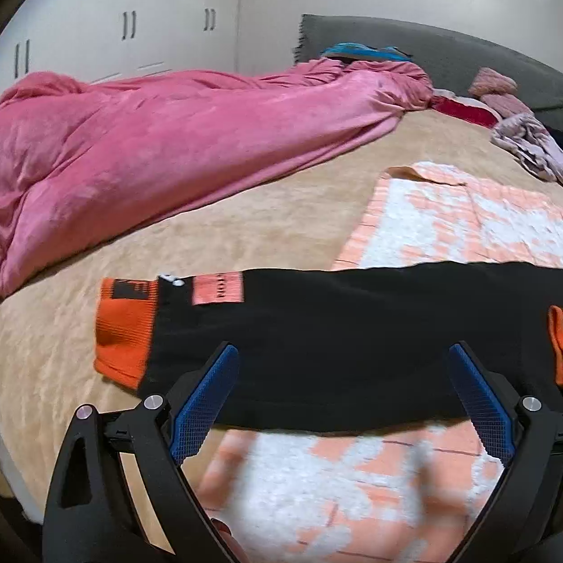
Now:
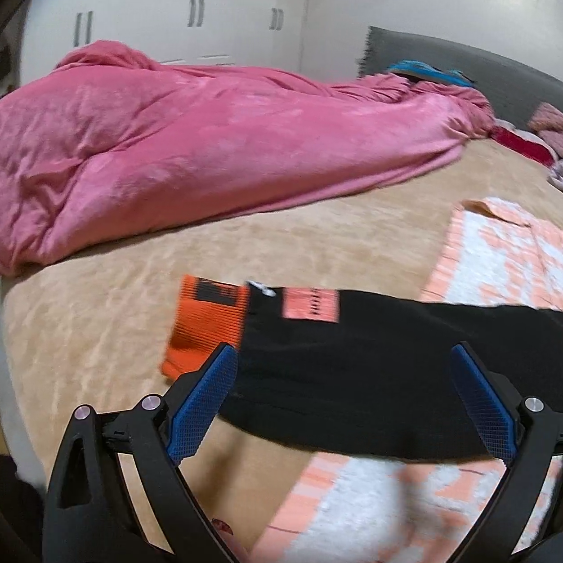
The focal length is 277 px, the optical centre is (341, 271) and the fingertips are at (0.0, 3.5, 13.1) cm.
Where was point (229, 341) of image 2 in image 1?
[145, 332]
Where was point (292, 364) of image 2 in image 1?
[199, 346]
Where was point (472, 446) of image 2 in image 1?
[399, 416]
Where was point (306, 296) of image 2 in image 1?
[213, 281]
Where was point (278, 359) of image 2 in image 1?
[187, 343]
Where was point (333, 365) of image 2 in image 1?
[238, 343]
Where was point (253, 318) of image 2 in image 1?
[166, 308]
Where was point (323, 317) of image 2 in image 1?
[229, 299]
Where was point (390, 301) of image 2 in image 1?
[296, 274]
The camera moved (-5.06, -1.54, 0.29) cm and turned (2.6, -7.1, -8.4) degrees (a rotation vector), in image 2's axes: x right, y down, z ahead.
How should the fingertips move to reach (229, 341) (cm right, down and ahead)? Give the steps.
Match in image 1: (145, 332)
Lens distortion: too large to triangulate
Depth ≈ 16.9 cm
Right of the camera ≈ -7.4 cm
Down from the camera ≈ 4.6 cm
From the fingertips = (right, down, depth) - fingertips = (-7.4, 4.6, 16.9) - (0.0, 3.5, 13.1) = (-7.4, 1.1, 3.8) cm
Between the fingers? no
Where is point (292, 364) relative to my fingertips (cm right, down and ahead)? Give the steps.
Match in image 1: (199, 346)
Lens distortion: too large to triangulate
Depth ≈ 17.3 cm
Right of the camera ≈ -3.2 cm
Down from the camera ≈ 6.1 cm
From the fingertips = (right, down, depth) - fingertips = (-3.2, 6.1, 17.3) - (0.0, 3.5, 13.1) = (-3.2, 2.6, 4.2) cm
Between the fingers? no
